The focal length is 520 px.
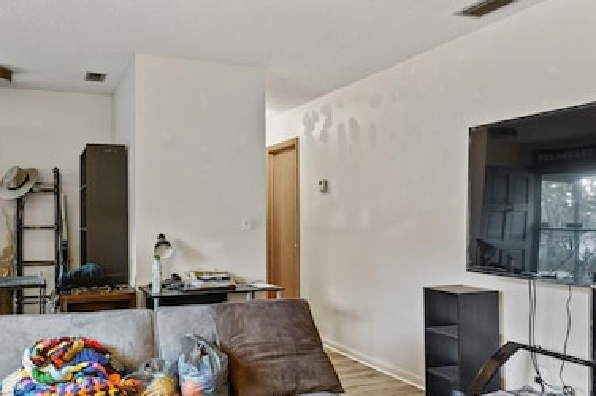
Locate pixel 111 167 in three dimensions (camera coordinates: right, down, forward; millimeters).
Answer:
(-1519, -252, 4122)

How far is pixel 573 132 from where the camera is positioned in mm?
2843

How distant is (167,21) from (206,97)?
35.3 inches

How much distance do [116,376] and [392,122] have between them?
3058 mm

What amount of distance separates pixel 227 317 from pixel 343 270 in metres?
2.49

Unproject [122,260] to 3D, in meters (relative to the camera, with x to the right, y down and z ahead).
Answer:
(-1.43, 0.51, 4.11)

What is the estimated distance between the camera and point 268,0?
10.2ft

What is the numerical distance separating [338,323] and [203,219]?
1790 millimetres

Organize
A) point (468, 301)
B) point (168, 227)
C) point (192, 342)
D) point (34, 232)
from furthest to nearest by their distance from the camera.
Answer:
point (34, 232), point (168, 227), point (468, 301), point (192, 342)

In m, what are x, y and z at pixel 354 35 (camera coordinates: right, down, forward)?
(0.37, -1.11, 3.73)

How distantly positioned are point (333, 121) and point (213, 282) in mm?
2159

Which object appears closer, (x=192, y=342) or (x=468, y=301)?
(x=192, y=342)

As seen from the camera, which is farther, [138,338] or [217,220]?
[217,220]

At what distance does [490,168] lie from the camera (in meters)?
3.31

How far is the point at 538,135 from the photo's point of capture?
303cm

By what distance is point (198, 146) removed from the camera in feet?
13.4

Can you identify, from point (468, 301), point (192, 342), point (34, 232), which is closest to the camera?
point (192, 342)

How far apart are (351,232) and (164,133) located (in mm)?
1912

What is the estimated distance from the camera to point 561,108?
306 cm

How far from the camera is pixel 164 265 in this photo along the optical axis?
154 inches

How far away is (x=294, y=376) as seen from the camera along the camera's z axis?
8.10ft

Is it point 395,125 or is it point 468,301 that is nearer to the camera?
point 468,301

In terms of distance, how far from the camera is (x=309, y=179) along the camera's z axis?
5.50 meters
